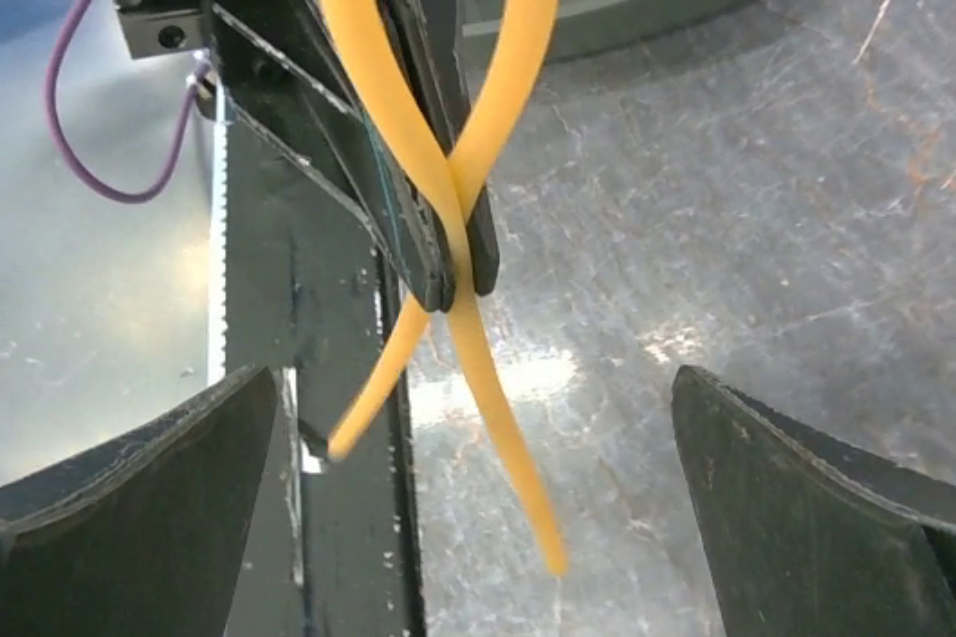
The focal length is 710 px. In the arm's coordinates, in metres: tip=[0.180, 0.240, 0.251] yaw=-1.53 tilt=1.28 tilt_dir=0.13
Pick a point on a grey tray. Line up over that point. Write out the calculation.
Grey tray: pixel (619, 0)
Spot straight below the gripper: (476, 388)
Offset right in the picture ~ 0.031 m
Offset up in the picture ~ 0.260 m
Picture right, in the arm's axes = (cos(yaw), sin(yaw)) = (cos(-1.53), sin(-1.53)) = (0.041, -0.999)
Picture up, in the arm's axes = (-sin(yaw), cos(yaw)) = (0.999, 0.041)
Move = offset right * picture right + offset up * picture up = 0.031 * (0.041, -0.999) + 0.260 * (0.999, 0.041) = (0.261, -0.020) m
New position = tip + move = (0.180, 0.240) + (0.261, -0.020) = (0.441, 0.220) m
Distance to move = sqrt(0.261**2 + (-0.020)**2) = 0.262 m
Lined up before moving (within 0.02 m)? 0.262 >= 0.02, so no
